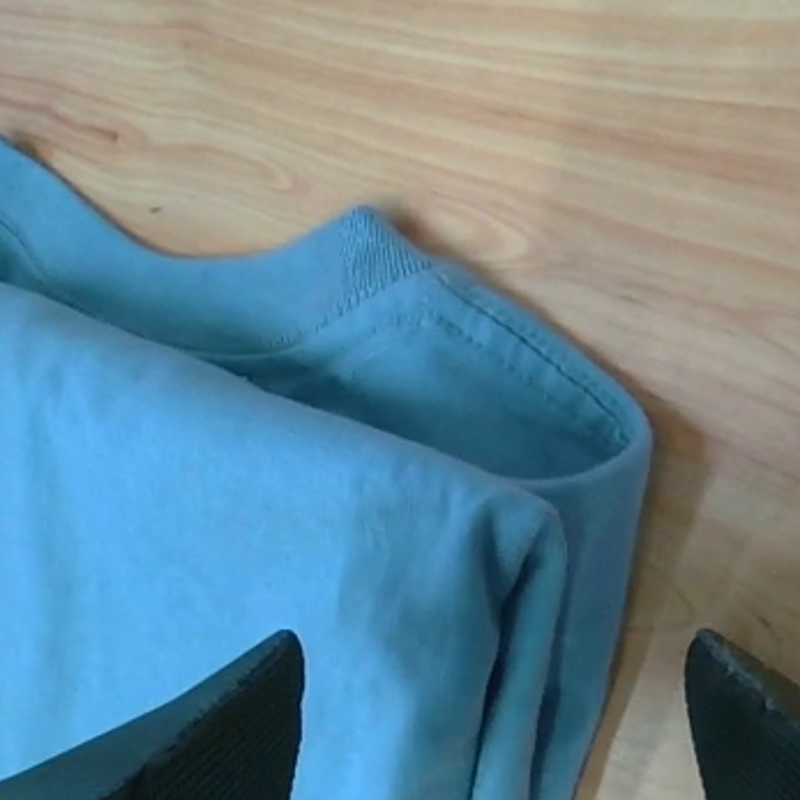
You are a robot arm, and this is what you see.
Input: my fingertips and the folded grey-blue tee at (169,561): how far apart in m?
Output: 0.082 metres
